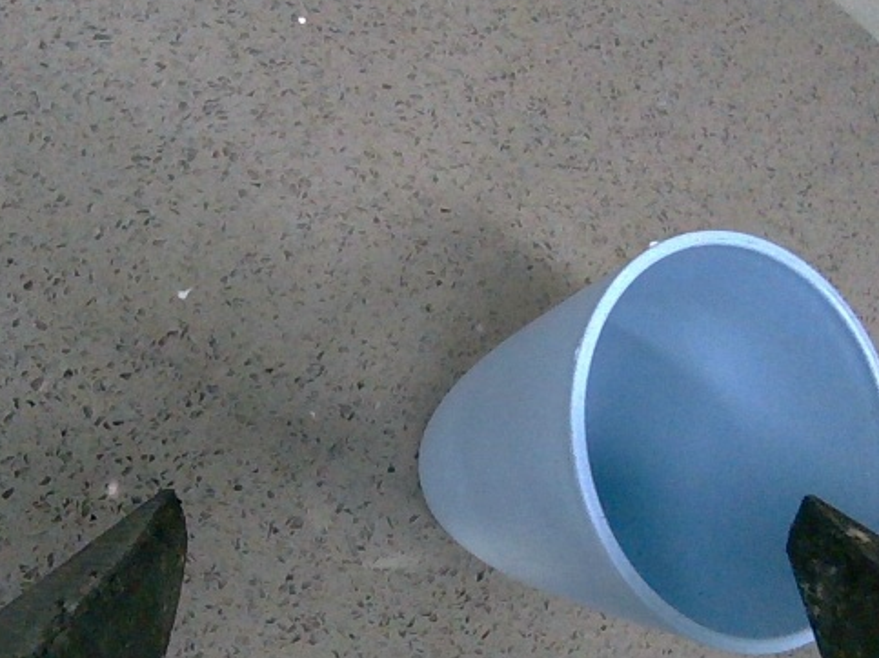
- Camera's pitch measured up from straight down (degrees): 28 deg
